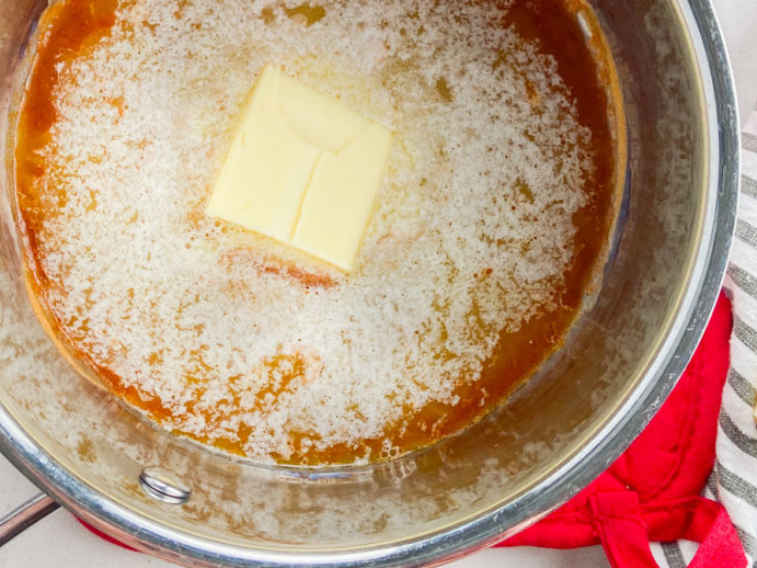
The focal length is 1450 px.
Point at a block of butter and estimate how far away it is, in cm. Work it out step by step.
Location: (301, 170)
Endpoints: (259, 76), (348, 268)
Size in pixels = sqrt((348 - 259)**2 + (268 - 76)**2) = 212 px
Physical size ~ 5.7 cm
Depth = focal length * physical size / size in pixels = 1450 * 5.7 / 212 = 39.0 cm
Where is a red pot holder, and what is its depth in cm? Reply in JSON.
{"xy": [689, 407], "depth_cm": 40.4}
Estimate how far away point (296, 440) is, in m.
0.394
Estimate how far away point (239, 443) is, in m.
0.395
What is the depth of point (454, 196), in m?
0.395
